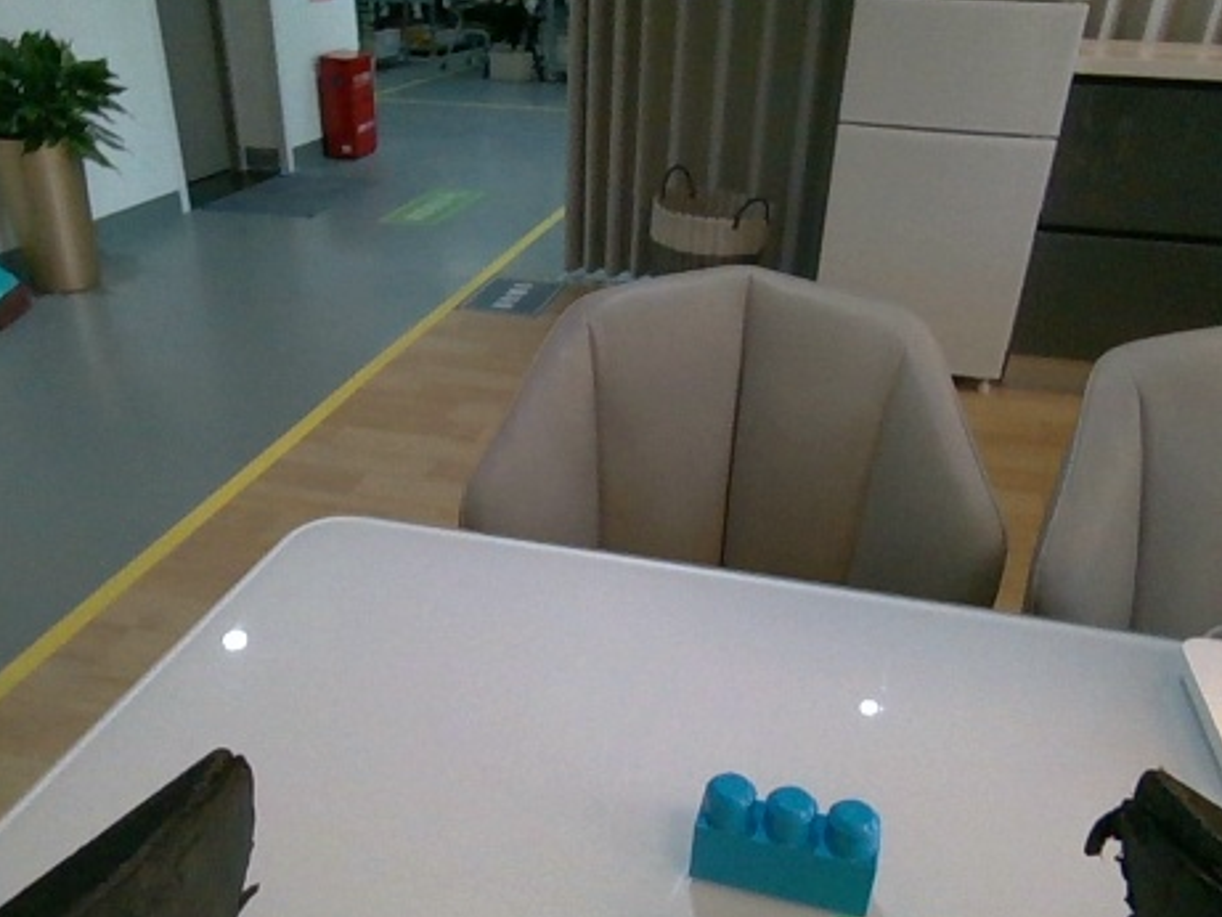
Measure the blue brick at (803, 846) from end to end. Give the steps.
Physical span ≈ 9.3 cm
Opposite edges: (696, 821), (876, 863)
Apparent span = √((876 - 696)² + (863 - 821)²) = 185 px
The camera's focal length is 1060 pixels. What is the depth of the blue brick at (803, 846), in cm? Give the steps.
Distance from the camera = focal length × physical span / apparent span = 1060 × 9.3 / 185 = 53.3 cm
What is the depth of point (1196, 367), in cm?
86.9
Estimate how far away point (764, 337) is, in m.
0.893
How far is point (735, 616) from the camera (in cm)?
82.7
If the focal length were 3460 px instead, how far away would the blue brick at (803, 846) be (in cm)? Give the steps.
Distance from the camera = focal length × physical span / apparent span = 3460 × 9.3 / 185 = 173.9 cm
